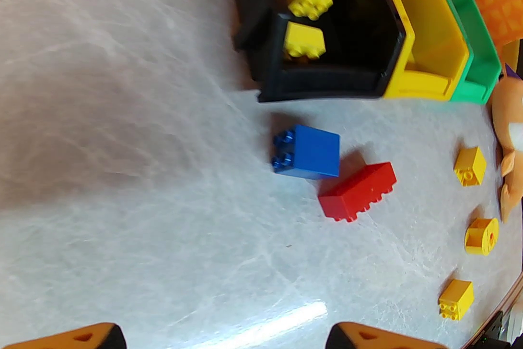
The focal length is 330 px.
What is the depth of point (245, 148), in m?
0.238
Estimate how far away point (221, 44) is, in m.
0.241
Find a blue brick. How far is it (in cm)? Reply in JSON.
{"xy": [306, 151], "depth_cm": 21.7}
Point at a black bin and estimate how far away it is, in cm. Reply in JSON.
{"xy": [363, 30], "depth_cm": 23.6}
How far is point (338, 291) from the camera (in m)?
0.250
